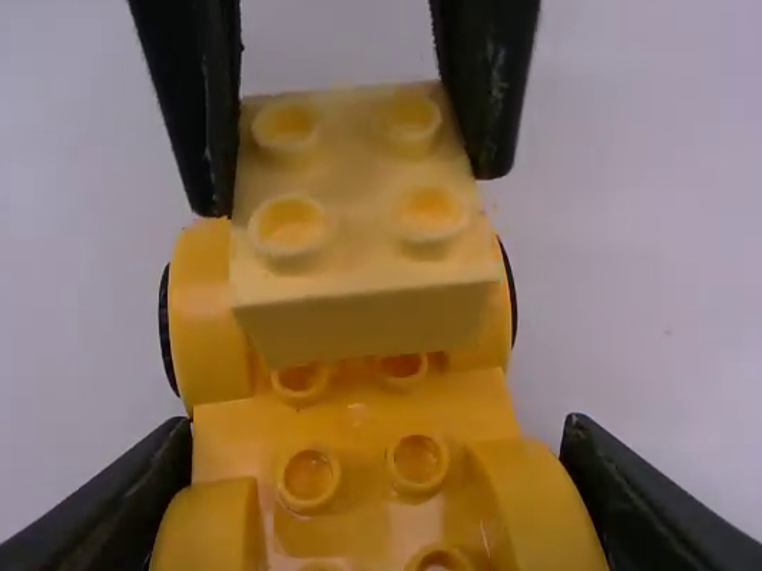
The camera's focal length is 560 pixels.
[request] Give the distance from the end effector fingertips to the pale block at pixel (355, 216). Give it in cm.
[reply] Roughly 4.5cm.
